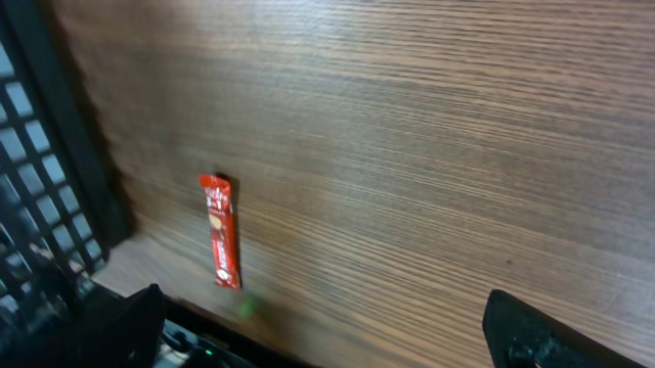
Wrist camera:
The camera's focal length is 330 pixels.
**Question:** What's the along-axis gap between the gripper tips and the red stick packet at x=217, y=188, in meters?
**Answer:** Close to 0.203 meters.

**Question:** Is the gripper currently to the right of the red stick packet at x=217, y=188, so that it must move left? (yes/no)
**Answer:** yes

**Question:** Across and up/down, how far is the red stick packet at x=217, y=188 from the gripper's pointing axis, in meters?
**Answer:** You'd move 0.100 meters to the left and 0.060 meters down.

